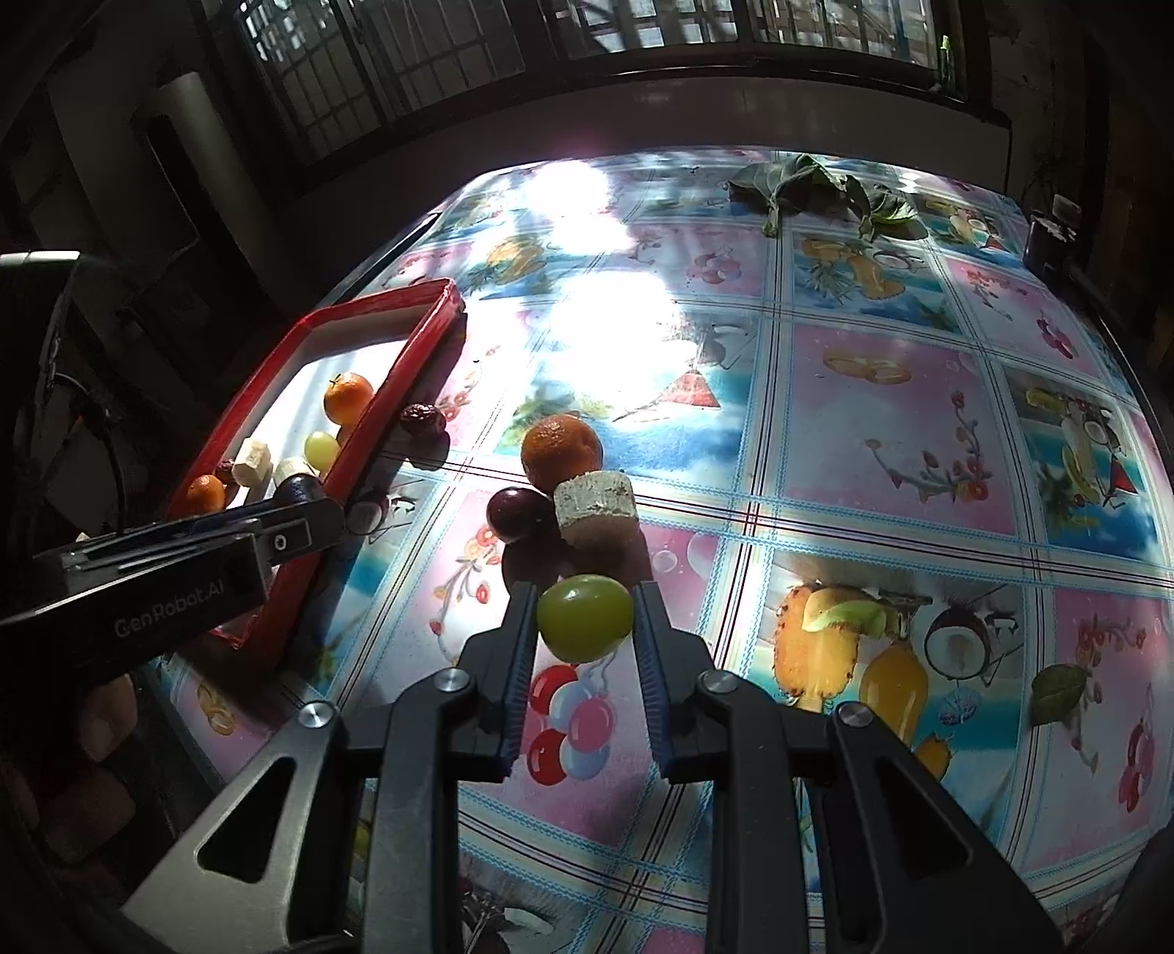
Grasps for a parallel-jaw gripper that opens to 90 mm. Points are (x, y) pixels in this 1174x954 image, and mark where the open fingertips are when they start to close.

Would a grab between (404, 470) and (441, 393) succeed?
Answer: Yes

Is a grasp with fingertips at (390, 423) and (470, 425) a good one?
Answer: No

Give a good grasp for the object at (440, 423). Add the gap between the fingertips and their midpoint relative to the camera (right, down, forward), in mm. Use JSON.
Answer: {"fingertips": [[409, 458], [440, 402]], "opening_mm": 43, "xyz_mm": [-90, -32, 250]}

